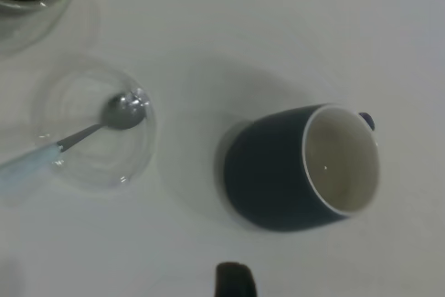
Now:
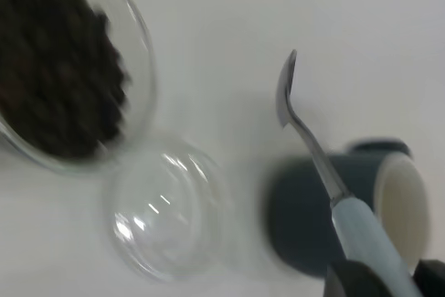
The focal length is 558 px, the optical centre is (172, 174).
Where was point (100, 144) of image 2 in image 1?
[27, 0]
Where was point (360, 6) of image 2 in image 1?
[374, 23]
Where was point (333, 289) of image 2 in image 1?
on the gripper
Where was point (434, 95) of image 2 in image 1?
out of view
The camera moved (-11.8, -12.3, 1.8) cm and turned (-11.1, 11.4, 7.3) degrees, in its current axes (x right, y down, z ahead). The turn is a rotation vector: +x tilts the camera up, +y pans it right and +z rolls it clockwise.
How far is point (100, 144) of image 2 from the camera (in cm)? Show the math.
Match in image 1: (27, 0)
Lens distortion: small
Without the rotation = (27, 0) rotated by (11.1, -11.4, -7.3) degrees = (-152, -117)
Disparity in y = -117 − 144 = -261 px
Pixels from centre = -117 − 174 = -291 px
Depth = (focal length × move down − pixels from centre × move ahead) ÷ disparity = (558 × (-12.3) − (-291) × 1.8) ÷ (-261) = (-6863.4 − (-523.8)) ÷ (-261) = -6339.6 ÷ (-261) = 24.3 cm
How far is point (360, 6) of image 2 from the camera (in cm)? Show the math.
Match in image 1: (374, 23)
Lens distortion: small
Without the rotation = (374, 23) rotated by (11.1, -11.4, -7.3) degrees = (238, -109)
Disparity in x = 238 − 360 = -122 px
Pixels from centre = 238 − 172 = 66 px
Depth = (focal length × move right − pixels from centre × move ahead) ÷ disparity = (558 × (-11.8) − 66 × 1.8) ÷ (-122) = (-6584.4 − 118.8) ÷ (-122) = -6703.2 ÷ (-122) = 54.9 cm
